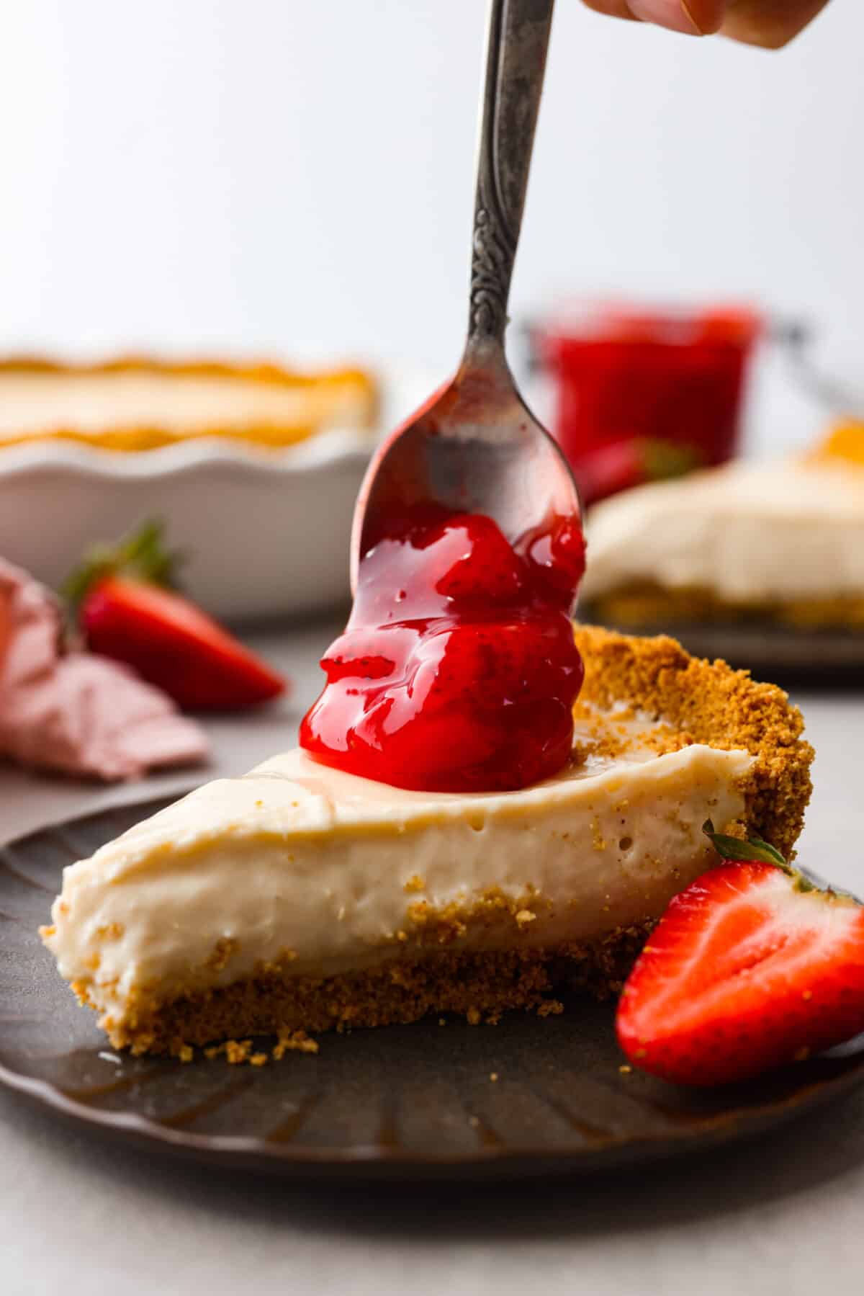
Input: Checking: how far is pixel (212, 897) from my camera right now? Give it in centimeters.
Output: I'd estimate 32.7 centimeters.
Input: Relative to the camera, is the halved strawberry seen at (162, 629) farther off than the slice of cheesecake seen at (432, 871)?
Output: yes
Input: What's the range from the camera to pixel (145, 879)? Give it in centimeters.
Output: It's 32.5 centimeters away.
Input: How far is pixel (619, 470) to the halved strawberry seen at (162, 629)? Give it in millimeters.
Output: Around 167 millimeters, point to point.
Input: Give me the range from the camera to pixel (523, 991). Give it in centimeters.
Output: Close to 33.8 centimeters.
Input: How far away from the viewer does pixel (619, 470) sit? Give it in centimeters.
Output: 62.8 centimeters from the camera.
